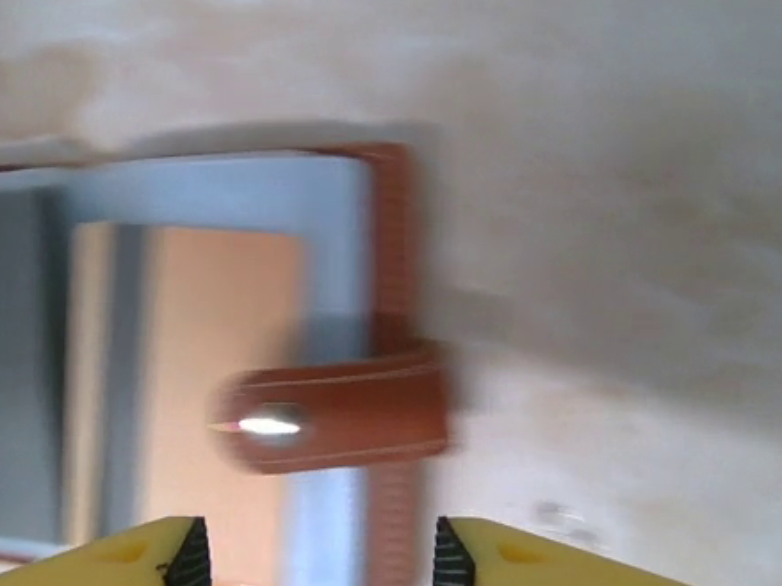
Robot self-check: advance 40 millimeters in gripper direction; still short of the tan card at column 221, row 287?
yes

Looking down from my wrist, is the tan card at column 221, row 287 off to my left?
yes

